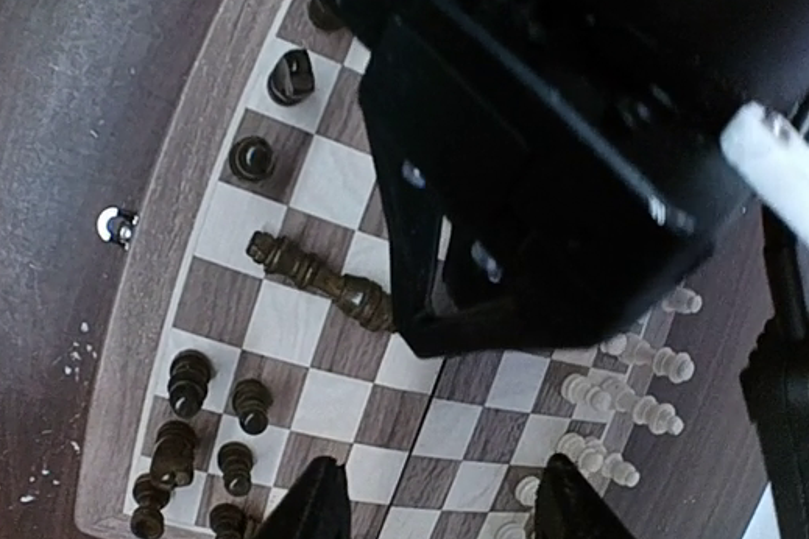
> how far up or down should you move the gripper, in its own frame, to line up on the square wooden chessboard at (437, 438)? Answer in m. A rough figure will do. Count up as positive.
-0.11
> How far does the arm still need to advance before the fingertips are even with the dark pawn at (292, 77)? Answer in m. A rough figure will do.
0.11
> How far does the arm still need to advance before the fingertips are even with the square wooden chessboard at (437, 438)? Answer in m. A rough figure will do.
0.11
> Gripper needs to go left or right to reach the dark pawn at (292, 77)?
left
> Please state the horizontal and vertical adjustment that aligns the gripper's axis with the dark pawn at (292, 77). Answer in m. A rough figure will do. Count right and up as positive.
-0.05, 0.06
